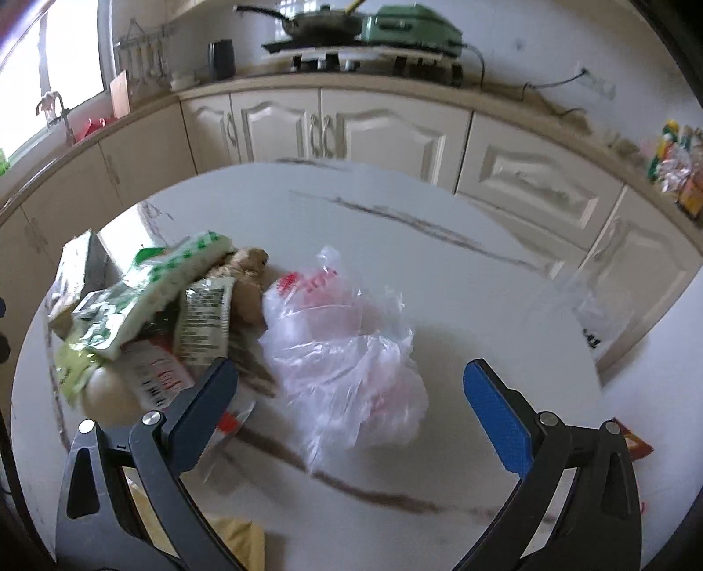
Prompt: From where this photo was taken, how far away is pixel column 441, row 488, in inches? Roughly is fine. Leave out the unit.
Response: 4

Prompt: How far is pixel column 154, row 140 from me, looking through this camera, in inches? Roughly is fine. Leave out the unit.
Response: 33

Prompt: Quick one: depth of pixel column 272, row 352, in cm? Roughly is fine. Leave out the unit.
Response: 12

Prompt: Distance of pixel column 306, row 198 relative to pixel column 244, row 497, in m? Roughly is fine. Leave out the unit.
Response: 0.26

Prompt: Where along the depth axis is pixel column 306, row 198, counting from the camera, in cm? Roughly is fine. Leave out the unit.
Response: 27

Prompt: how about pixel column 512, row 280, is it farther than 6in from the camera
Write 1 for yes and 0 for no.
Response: 1

